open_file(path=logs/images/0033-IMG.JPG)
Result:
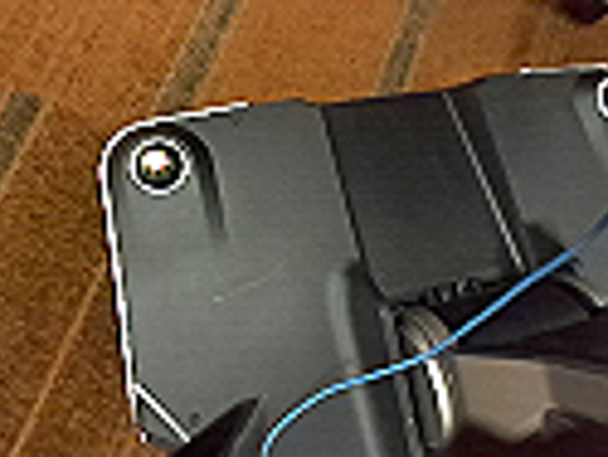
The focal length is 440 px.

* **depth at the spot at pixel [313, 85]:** 0.572 m.
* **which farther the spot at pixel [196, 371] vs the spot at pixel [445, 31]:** The spot at pixel [445, 31].
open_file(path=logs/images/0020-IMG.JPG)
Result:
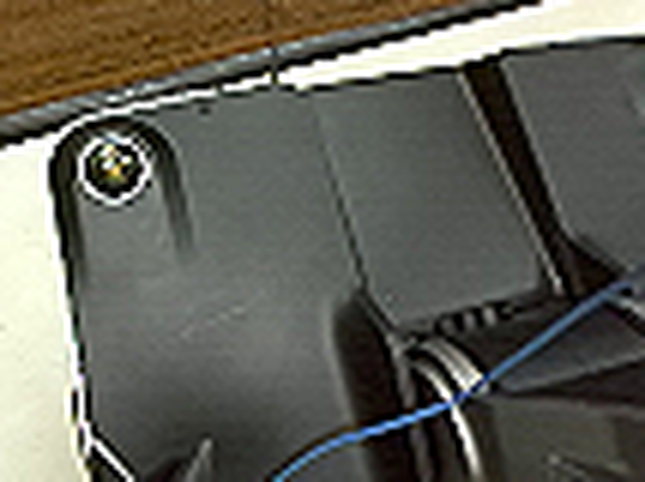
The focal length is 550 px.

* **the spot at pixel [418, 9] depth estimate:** 0.795 m.
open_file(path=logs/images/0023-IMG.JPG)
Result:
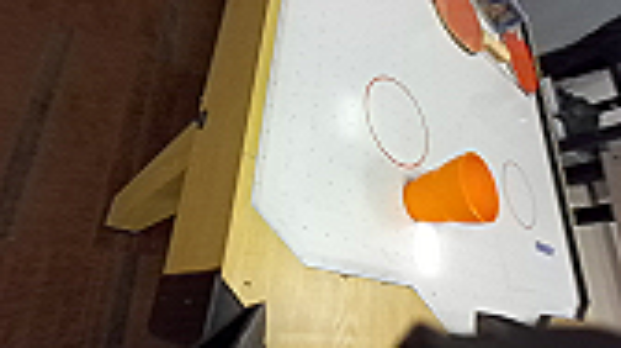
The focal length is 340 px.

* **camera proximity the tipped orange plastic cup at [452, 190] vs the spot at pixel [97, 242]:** The tipped orange plastic cup at [452, 190].
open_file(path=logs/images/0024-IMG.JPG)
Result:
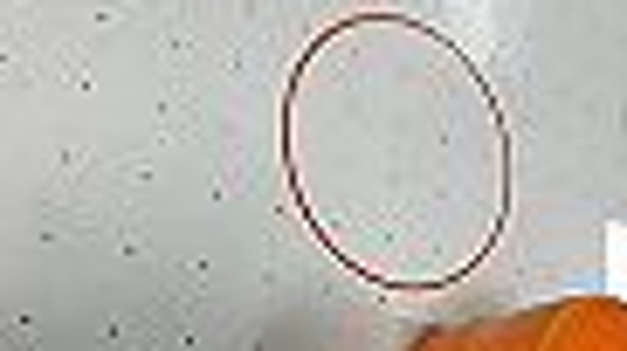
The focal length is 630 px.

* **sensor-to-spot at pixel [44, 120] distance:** 0.204 m.
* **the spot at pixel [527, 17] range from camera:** 0.330 m.
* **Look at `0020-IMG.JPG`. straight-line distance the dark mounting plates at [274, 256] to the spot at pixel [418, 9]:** 0.528 m.
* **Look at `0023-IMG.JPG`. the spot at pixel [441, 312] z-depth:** 0.377 m.
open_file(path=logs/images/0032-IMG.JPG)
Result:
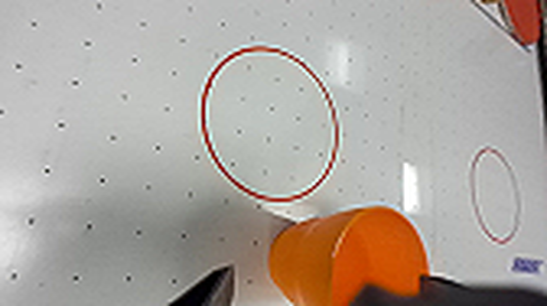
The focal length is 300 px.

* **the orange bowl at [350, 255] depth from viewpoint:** 0.201 m.
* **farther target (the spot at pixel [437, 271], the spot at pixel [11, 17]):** The spot at pixel [437, 271].
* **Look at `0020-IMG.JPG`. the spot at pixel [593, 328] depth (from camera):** 0.392 m.
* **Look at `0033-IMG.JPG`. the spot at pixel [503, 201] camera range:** 0.490 m.
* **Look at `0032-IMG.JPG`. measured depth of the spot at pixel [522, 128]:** 0.459 m.
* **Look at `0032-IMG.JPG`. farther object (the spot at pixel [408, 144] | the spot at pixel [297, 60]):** The spot at pixel [408, 144].
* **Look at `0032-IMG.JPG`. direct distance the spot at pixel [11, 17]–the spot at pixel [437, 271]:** 0.391 m.
